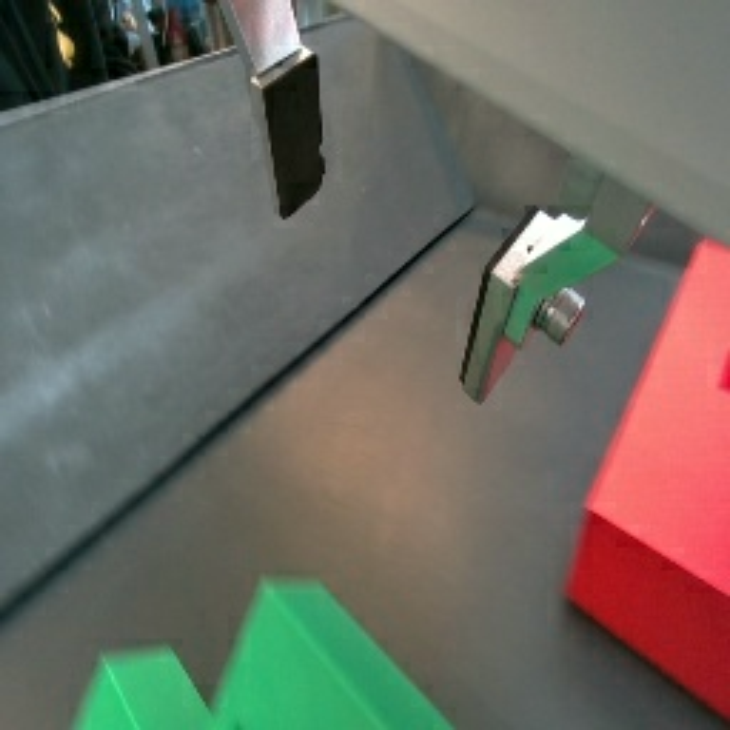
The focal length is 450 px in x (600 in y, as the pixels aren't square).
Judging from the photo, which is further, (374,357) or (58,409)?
(374,357)

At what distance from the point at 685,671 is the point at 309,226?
0.33 m

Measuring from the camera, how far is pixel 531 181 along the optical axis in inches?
17.94

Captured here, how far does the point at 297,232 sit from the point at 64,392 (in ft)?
0.64

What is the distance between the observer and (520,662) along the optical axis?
0.20 meters

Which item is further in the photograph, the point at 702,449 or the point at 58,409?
the point at 58,409

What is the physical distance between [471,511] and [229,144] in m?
0.29

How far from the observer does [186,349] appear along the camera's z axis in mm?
310

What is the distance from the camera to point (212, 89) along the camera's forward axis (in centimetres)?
37.4

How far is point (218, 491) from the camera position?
0.28 meters

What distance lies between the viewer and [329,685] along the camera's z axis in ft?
0.37

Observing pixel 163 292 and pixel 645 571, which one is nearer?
pixel 645 571

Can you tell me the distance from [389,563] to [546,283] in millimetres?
169

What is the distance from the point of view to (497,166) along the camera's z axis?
475mm

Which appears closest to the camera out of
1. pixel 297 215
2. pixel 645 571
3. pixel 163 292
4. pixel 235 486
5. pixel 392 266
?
pixel 645 571

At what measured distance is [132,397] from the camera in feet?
0.94

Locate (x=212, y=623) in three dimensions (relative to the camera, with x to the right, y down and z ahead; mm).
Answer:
(-74, 99, 225)

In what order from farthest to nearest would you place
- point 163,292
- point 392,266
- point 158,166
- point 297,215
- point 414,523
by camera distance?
point 392,266
point 297,215
point 158,166
point 163,292
point 414,523

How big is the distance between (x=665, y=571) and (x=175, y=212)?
1.102 ft

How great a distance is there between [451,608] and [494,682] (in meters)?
0.03

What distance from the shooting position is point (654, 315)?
0.36 metres

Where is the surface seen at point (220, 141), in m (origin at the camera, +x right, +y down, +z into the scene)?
(-0.112, -0.138, 0.365)

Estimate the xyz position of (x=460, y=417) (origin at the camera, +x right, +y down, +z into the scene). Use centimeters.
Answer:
(7.0, 2.7, 30.3)
